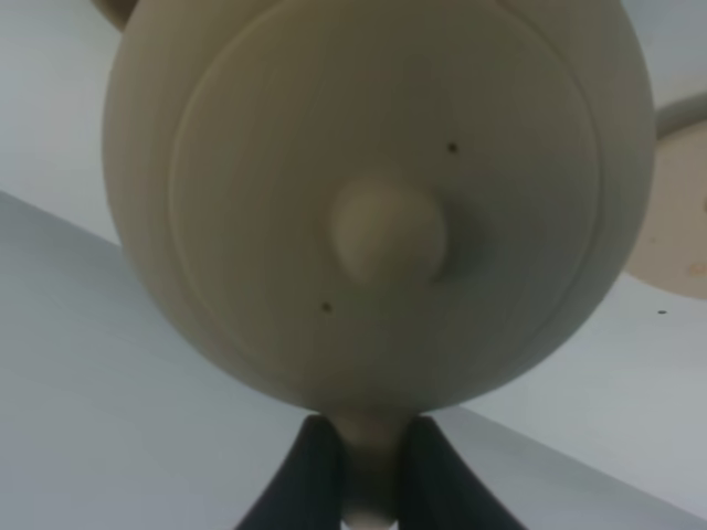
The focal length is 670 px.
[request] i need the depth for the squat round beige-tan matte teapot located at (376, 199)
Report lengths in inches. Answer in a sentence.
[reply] Its depth is about 3.5 inches.
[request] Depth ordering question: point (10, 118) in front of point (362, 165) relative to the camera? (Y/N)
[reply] N
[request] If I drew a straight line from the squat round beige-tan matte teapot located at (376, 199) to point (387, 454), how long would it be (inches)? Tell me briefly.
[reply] About 1.7 inches, straight-line.
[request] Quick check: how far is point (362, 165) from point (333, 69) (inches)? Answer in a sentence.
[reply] I get 0.5 inches.
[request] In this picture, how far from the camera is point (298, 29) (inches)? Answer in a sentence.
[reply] Its depth is about 3.3 inches.
